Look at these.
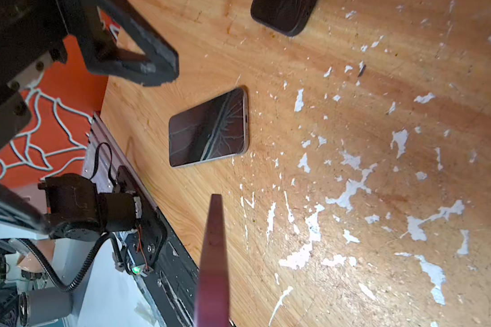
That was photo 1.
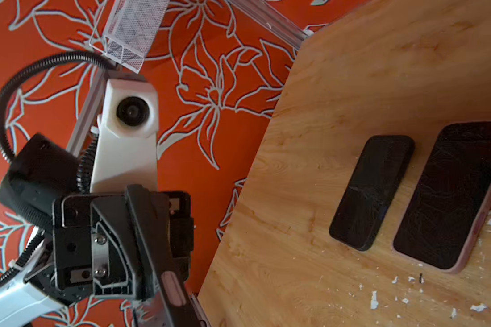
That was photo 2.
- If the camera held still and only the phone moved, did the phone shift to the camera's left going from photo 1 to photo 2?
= no
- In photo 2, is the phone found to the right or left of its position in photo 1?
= right
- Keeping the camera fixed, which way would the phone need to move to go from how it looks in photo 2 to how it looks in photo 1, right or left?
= left
